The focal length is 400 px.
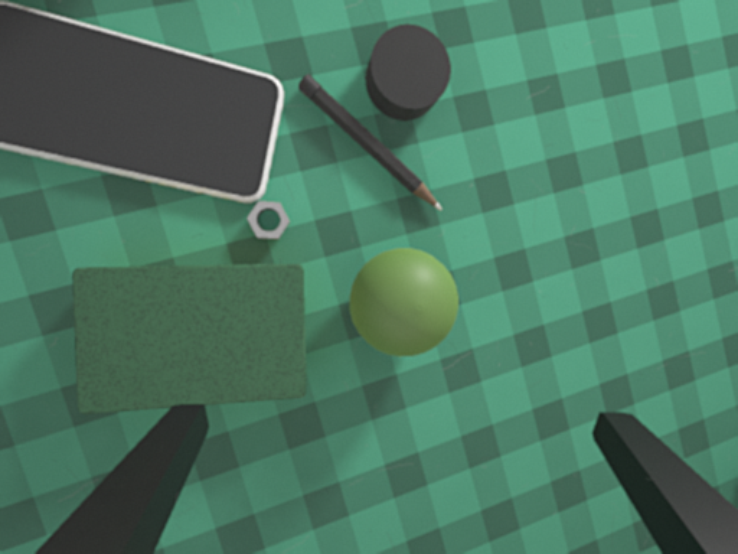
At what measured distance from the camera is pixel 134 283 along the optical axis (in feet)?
0.615

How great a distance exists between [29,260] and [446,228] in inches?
8.88

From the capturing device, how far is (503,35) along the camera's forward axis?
24.7 centimetres

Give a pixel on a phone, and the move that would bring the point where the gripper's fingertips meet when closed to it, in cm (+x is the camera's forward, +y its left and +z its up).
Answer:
(134, 107), offset (10.1, 12.8, 12.3)

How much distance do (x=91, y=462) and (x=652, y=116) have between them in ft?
1.308

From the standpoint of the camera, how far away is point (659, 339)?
0.894 ft

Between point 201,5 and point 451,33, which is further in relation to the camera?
point 451,33

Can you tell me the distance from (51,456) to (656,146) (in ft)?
1.335

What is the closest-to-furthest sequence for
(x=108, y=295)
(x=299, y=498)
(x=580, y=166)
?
(x=108, y=295), (x=299, y=498), (x=580, y=166)

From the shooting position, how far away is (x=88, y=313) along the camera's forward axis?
18.4 cm

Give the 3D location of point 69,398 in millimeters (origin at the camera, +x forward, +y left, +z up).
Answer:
(210, 157, -64)

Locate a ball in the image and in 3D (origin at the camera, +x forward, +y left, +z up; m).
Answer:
[404, 302], at (0.182, -0.016, -0.012)

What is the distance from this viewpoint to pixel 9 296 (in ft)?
0.668

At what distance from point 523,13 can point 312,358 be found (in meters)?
0.248

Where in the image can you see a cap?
[407, 72]

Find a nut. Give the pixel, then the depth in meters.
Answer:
[263, 208], 0.214 meters

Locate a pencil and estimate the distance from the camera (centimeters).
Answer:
(365,139), 22.4 centimeters

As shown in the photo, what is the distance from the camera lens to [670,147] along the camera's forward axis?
270mm

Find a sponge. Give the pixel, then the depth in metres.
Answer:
[188, 335], 0.192 metres

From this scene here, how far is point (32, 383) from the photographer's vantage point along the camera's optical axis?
0.678ft

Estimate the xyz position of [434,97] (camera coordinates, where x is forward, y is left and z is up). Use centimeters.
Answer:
(22.0, -3.6, 9.9)

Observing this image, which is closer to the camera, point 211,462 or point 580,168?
point 211,462

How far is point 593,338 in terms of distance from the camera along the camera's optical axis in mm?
263
